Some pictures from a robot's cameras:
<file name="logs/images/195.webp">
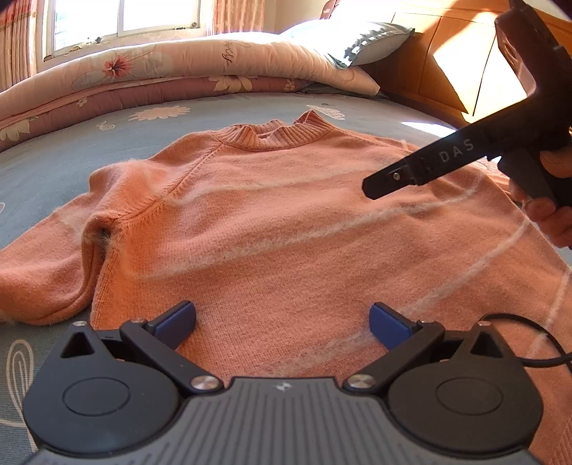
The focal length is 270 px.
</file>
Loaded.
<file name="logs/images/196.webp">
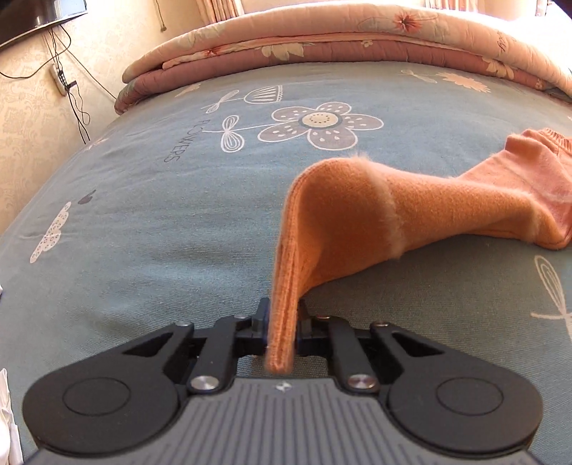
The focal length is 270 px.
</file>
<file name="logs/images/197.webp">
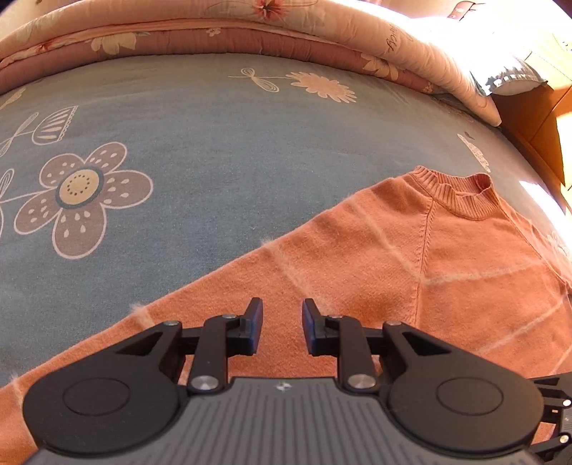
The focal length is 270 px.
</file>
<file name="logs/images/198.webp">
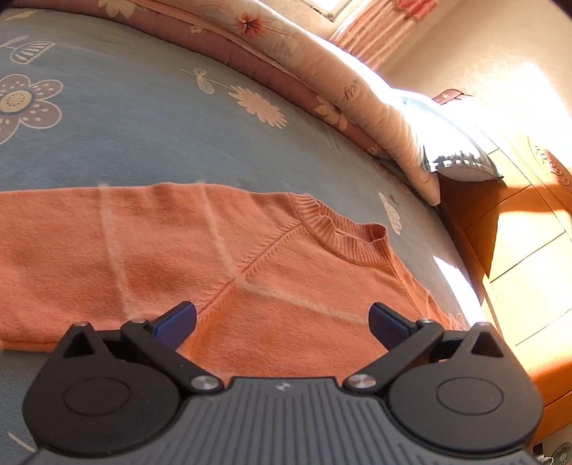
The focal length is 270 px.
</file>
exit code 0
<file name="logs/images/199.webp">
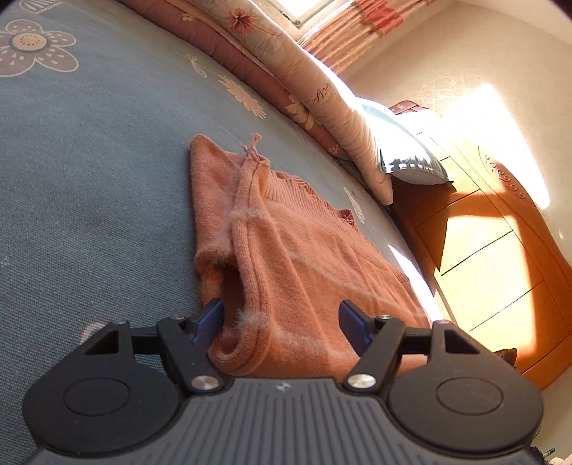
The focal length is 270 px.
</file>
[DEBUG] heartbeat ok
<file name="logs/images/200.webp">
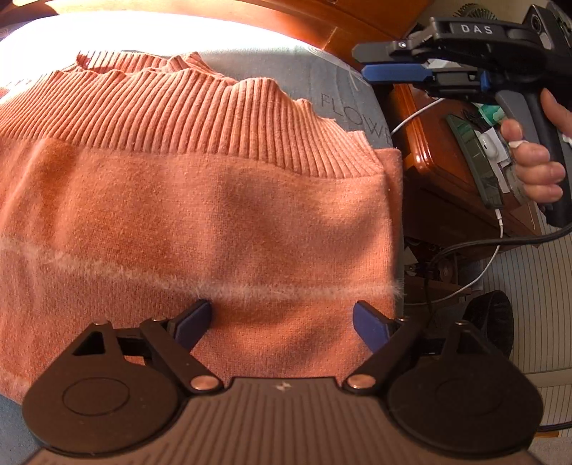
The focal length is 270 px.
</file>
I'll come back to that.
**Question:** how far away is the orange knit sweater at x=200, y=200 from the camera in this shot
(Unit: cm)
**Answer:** 15cm.

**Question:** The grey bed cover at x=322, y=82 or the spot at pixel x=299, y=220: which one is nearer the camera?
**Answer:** The spot at pixel x=299, y=220.

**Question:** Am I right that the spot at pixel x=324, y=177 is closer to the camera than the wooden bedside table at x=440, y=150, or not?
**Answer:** Yes.

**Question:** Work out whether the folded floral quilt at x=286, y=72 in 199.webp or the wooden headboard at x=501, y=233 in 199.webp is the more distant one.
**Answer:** The wooden headboard.

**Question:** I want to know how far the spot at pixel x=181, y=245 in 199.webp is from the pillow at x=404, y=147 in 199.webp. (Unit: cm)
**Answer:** 106cm.

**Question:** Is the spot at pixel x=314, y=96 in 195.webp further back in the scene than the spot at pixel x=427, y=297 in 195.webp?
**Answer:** Yes.

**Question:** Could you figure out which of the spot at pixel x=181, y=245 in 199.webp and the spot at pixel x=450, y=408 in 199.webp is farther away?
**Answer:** The spot at pixel x=181, y=245 in 199.webp.

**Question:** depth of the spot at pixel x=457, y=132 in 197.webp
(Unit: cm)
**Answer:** 54cm.

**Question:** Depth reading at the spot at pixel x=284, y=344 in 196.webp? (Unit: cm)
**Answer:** 9cm.

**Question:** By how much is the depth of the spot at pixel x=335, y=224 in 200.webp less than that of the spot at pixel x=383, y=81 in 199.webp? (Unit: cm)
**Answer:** 163cm.

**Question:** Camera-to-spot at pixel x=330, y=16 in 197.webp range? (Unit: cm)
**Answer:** 47cm.

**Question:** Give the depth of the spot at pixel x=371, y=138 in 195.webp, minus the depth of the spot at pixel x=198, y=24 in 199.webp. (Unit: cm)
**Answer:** -9cm.

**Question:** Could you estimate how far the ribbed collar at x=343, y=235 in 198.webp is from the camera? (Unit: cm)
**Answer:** 39cm.

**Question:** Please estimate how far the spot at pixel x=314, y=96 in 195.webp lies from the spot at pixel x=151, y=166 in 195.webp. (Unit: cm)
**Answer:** 70cm.

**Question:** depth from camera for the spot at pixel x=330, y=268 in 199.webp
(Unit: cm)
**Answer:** 29cm.

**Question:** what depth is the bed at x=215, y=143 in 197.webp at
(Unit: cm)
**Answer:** 30cm.

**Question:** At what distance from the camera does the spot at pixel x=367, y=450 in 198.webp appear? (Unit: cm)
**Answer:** 4cm.

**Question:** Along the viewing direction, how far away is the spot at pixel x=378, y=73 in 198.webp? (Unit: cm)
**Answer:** 186cm.

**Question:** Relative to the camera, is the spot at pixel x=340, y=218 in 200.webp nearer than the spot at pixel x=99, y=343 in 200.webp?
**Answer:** No.

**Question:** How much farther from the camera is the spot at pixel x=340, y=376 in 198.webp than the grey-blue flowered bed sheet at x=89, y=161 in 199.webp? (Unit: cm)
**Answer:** 10cm.

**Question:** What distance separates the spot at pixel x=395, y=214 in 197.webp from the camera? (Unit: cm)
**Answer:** 29cm.

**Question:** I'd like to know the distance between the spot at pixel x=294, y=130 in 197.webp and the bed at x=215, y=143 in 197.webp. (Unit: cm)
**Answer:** 11cm.

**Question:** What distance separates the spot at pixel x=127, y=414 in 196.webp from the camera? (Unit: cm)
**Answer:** 4cm.

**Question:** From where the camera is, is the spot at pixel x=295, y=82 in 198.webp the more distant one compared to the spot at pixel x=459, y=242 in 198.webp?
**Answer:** No.

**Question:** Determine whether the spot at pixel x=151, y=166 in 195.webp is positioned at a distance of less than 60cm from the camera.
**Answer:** Yes.

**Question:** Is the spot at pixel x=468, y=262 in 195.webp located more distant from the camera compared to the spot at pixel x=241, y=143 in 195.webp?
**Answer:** No.

